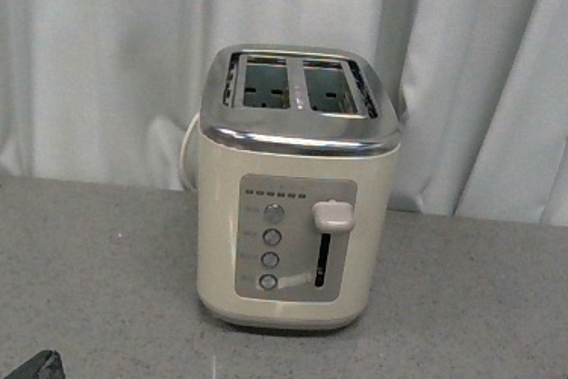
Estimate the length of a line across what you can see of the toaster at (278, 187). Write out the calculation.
Actual span ≈ 14.1 cm
Edges: (198, 185), (389, 190)
Span in the image = √((389 − 198)² + (190 − 185)²) = 191 px
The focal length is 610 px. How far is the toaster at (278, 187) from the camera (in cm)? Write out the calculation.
Depth = focal length × actual span / span in the image = 610 × 14.1 / 191 = 45.0 cm
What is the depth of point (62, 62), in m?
0.68
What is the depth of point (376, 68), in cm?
65.1
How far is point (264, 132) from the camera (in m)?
0.41
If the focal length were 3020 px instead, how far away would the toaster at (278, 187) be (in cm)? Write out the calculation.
Depth = focal length × actual span / span in the image = 3020 × 14.1 / 191 = 222.9 cm
